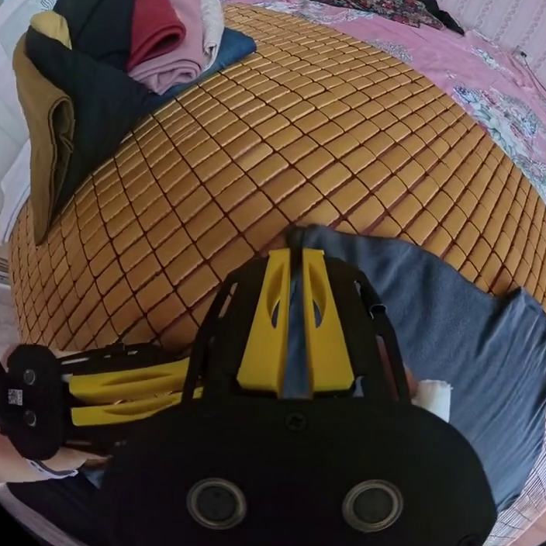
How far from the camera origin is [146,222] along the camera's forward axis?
0.589 ft

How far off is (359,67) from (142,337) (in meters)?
0.40

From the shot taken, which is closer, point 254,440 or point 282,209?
point 254,440

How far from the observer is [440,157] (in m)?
0.16

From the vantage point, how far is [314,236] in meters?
0.16

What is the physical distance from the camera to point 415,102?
178 mm

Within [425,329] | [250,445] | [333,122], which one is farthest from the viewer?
[333,122]

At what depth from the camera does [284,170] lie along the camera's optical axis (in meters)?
0.17

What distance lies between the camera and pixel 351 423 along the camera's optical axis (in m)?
0.04

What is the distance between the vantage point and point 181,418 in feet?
0.16

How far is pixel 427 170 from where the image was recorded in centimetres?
16.2

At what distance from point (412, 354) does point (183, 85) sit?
0.37 metres

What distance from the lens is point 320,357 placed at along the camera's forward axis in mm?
66

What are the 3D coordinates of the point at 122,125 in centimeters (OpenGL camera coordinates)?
(-16.9, 15.1, -16.9)

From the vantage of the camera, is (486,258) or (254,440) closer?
(254,440)

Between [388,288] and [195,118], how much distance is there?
0.852ft

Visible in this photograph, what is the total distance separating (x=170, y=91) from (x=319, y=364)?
1.018ft

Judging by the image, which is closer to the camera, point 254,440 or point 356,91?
point 254,440

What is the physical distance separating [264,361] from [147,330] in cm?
14.1

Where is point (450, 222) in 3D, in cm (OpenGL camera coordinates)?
(16.1, 4.3, -15.2)

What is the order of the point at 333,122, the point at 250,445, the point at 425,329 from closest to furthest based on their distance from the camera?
the point at 250,445 → the point at 425,329 → the point at 333,122

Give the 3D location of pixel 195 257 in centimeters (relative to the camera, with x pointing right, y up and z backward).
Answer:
(-6.3, 1.1, -16.9)

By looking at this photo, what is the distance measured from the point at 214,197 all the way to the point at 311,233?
8.9 cm
